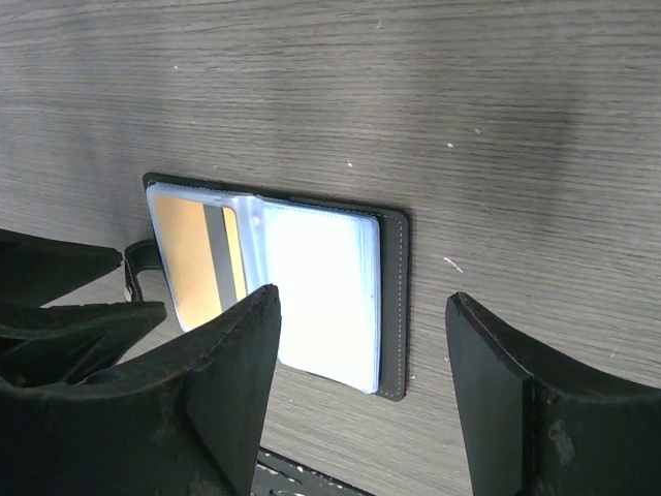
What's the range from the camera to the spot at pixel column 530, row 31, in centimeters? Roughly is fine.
14

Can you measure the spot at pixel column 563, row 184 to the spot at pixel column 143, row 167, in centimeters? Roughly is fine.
22

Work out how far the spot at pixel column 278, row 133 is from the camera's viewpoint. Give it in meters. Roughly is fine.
0.21

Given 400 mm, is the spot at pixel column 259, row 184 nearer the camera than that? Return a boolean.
true

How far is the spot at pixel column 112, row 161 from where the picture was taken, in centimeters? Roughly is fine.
27

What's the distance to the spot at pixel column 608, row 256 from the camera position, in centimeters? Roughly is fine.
15

